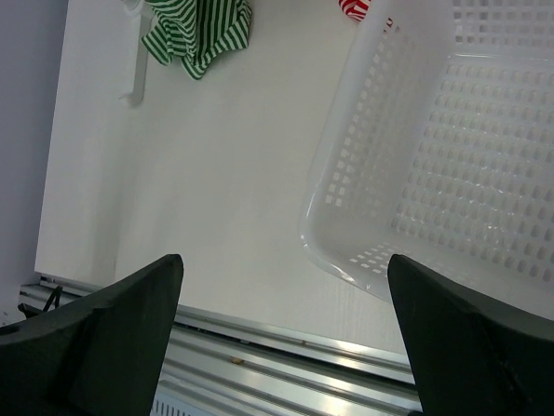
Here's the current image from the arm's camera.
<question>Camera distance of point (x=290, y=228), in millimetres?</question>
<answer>Approximately 434 mm.</answer>
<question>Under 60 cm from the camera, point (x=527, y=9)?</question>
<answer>Yes.</answer>
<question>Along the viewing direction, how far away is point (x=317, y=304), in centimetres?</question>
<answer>The camera is 40.5 cm from point (x=317, y=304).</answer>
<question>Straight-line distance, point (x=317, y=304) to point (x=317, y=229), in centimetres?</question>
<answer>About 13.7 cm.</answer>
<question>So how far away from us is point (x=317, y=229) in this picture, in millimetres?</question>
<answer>Estimated at 303 mm.</answer>
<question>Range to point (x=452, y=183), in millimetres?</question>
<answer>339 mm from the camera.</answer>
